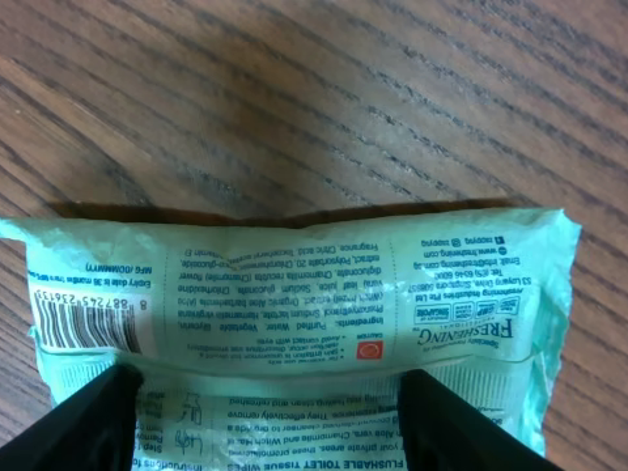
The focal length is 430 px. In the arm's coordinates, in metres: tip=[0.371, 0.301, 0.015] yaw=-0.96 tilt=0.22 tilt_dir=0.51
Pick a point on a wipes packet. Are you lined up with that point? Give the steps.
Wipes packet: pixel (295, 280)
Where the gripper would land: (276, 389)
Offset right in the picture ~ 0.003 m
Offset up in the picture ~ 0.027 m
Picture right, in the arm's axes = (cos(yaw), sin(yaw)) = (cos(-0.96), sin(-0.96)) = (0.574, -0.819)
Picture up, in the arm's axes = (-sin(yaw), cos(yaw)) = (0.819, 0.574)
Move = offset right * picture right + offset up * picture up = 0.003 * (0.574, -0.819) + 0.027 * (0.819, 0.574) = (0.024, 0.013) m
Target = tip + move = (0.371, 0.301) + (0.024, 0.013) = (0.395, 0.314) m
Length of the move = sqrt(0.024**2 + 0.013**2) = 0.027 m
Lined up (within 0.02 m)? 0.027 >= 0.02, so no
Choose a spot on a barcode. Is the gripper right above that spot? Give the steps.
Barcode: pixel (60, 332)
Where the gripper would land: (276, 389)
Offset right in the picture ~ -0.044 m
Offset up in the picture ~ 0.015 m
Picture right, in the arm's axes = (cos(yaw), sin(yaw)) = (cos(-0.96), sin(-0.96)) = (0.574, -0.819)
Picture up, in the arm's axes = (-sin(yaw), cos(yaw)) = (0.819, 0.574)
Move = offset right * picture right + offset up * picture up = -0.044 * (0.574, -0.819) + 0.015 * (0.819, 0.574) = (-0.013, 0.045) m
Target = tip + move = (0.371, 0.301) + (-0.013, 0.045) = (0.358, 0.346) m
Length of the move = sqrt((-0.013)**2 + 0.045**2) = 0.047 m
Lined up (within 0.02 m)? 0.047 >= 0.02, so no
